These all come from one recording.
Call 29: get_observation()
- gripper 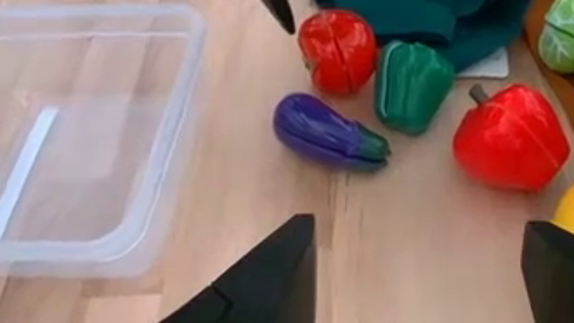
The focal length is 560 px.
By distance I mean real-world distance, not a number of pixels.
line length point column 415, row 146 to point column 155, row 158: 156mm
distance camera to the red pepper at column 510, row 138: 290mm
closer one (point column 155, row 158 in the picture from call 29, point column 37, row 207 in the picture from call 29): Point column 155, row 158 in the picture from call 29
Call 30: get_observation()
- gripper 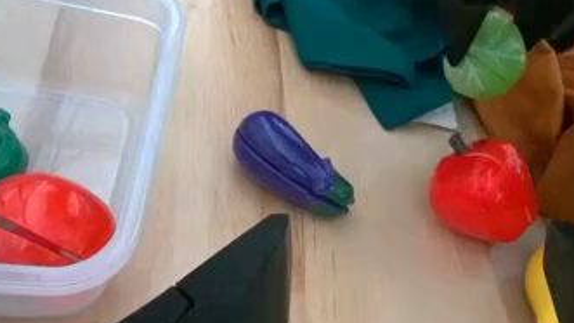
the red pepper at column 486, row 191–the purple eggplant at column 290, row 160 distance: 107mm
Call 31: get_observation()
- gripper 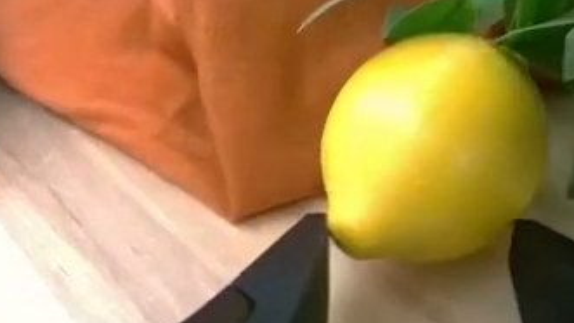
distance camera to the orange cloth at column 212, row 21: 125mm
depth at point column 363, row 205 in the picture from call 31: 95mm
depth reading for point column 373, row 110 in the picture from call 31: 98mm
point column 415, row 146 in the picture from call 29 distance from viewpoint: 347mm
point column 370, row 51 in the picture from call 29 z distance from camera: 358mm
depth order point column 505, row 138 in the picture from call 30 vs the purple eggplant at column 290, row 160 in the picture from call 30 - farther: Point column 505, row 138 in the picture from call 30
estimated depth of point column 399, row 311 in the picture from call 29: 290mm
